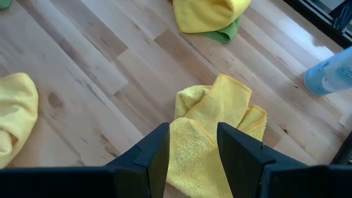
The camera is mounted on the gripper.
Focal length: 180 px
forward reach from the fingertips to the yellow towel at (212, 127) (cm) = 15.4
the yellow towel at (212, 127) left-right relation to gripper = right
